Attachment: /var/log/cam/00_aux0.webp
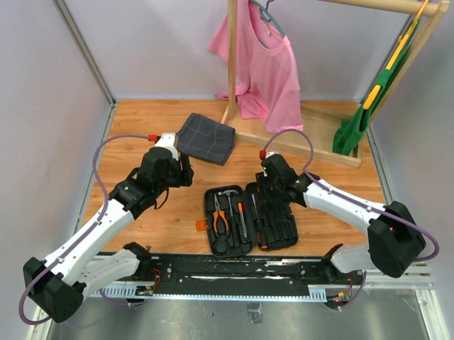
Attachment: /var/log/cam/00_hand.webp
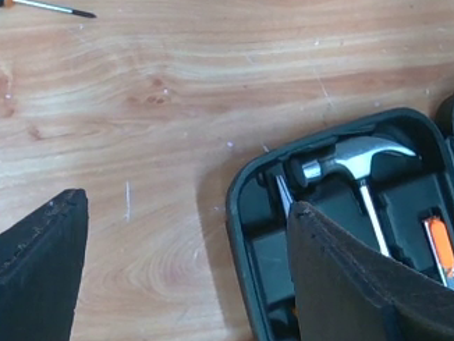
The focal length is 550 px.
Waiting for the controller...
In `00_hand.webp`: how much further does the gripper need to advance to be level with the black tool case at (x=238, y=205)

0.088 m

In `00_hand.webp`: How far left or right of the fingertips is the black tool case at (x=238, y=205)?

right by 0.027 m

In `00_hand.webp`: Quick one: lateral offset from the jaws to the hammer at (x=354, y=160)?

right by 0.097 m

